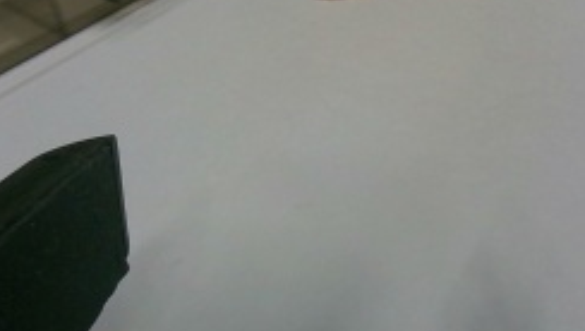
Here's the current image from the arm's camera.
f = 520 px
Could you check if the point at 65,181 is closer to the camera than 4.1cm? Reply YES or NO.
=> NO.
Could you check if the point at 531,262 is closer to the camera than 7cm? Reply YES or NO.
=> NO.
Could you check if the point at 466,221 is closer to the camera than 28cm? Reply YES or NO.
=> YES.
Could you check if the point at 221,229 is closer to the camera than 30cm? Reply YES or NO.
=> YES.
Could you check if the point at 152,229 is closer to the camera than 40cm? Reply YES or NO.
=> YES.
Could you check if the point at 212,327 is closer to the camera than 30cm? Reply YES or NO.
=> YES.
